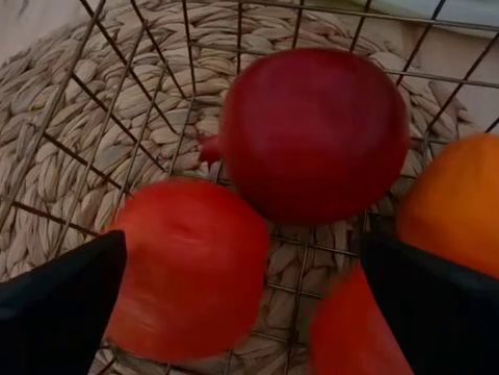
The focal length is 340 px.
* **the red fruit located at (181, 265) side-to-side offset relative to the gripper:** 2.4 centimeters left
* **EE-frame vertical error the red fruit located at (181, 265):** 1.0 centimeters down
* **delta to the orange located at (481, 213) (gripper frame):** 8.4 centimeters right / 0.7 centimeters up / 1.3 centimeters forward
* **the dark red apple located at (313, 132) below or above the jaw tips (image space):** above
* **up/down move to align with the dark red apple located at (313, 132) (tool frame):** 3.3 centimeters up
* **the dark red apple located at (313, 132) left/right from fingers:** 2.4 centimeters right
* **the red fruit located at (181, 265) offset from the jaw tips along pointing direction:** 0.7 centimeters
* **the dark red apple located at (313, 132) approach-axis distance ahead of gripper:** 2.5 centimeters
